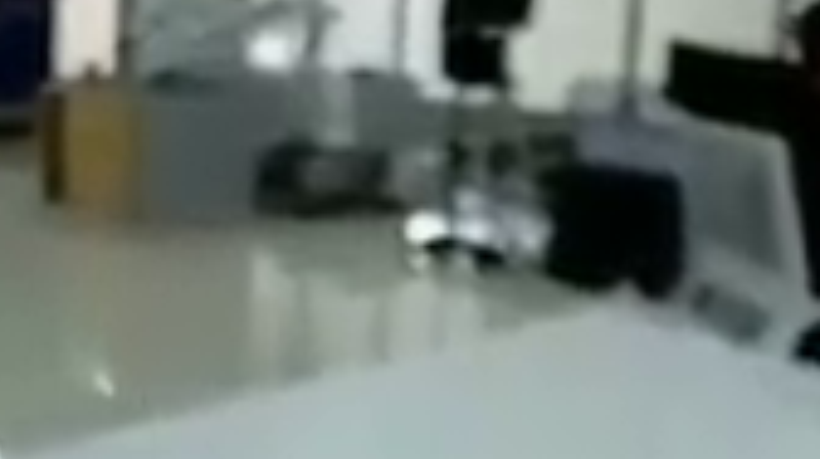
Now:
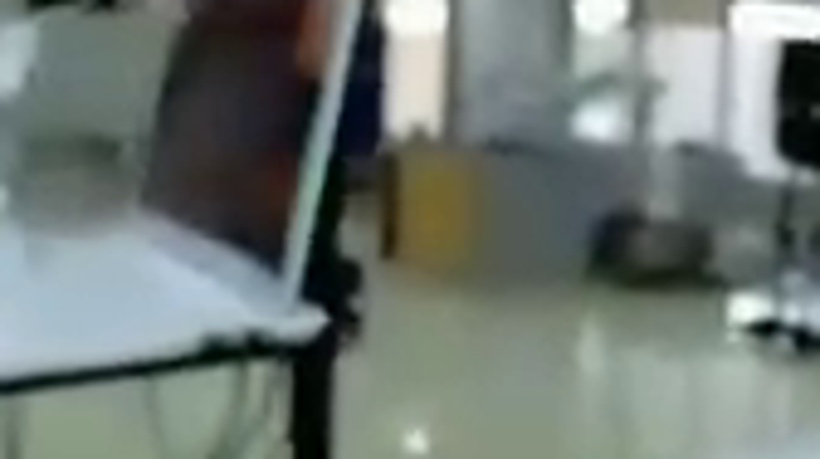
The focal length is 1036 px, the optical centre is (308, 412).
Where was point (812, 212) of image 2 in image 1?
[487, 130]
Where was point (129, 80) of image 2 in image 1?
out of view
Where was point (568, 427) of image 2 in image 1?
[245, 356]
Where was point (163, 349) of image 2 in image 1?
out of view
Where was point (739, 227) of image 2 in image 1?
[416, 149]
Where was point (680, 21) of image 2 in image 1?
out of view
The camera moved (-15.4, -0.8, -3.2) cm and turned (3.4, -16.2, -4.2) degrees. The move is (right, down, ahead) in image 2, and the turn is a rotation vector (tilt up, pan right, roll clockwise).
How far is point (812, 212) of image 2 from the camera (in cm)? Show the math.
In image 1: (487, 130)
Lens distortion: too large to triangulate
Depth by eye ≈ 521.4 cm
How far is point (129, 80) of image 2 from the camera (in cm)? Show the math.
In image 1: out of view, so can't triangulate
Depth by eye ≈ 609.8 cm
